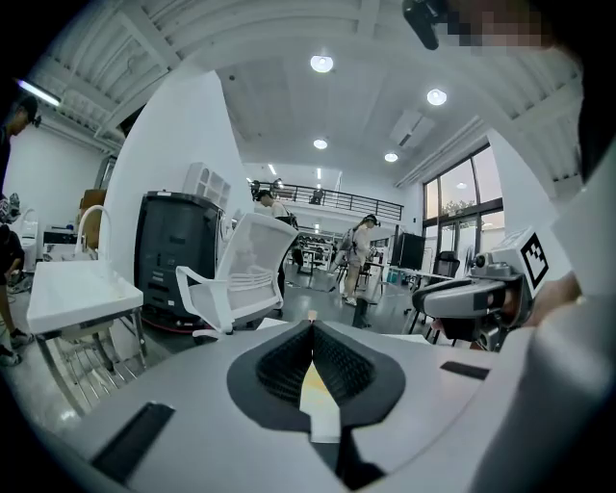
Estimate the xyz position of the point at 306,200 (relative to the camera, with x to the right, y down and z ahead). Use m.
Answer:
(-0.169, -2.176, 6.353)

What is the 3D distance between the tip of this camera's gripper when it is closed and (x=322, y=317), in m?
1.792

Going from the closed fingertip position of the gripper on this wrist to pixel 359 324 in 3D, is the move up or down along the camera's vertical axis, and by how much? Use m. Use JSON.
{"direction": "down", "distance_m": 0.209}

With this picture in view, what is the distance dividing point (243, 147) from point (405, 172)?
7.194 metres

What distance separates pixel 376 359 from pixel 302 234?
20.317 feet

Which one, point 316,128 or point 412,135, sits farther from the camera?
point 316,128

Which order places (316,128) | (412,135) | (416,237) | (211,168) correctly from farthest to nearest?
(316,128)
(412,135)
(211,168)
(416,237)

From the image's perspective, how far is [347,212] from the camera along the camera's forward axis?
5.873m

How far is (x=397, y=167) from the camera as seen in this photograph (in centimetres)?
516.7

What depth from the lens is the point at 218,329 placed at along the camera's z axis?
53.3 cm

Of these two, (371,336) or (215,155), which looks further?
(215,155)

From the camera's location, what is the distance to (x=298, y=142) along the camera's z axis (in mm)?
5160

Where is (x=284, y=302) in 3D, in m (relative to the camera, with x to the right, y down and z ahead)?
(-0.364, 0.756, 1.964)

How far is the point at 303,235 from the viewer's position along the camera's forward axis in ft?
20.346

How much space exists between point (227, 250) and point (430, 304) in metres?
0.638

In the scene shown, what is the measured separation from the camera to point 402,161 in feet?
15.774

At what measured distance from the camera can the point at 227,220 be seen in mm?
3131

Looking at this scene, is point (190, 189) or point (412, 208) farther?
point (412, 208)

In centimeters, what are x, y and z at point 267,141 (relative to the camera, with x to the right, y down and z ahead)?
(-181.6, -455.2, 517.9)

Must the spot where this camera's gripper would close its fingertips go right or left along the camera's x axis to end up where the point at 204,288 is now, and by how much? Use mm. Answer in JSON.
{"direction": "left", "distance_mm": 669}

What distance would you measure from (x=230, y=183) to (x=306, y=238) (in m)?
3.802

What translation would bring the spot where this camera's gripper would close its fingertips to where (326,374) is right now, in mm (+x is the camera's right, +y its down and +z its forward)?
(3, 31, -29)

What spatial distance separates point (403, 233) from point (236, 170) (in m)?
3.688

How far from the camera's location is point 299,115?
392.8cm

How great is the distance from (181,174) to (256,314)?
2.444m

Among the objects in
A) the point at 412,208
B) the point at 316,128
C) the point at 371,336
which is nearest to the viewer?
the point at 371,336

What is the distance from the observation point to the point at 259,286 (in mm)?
799
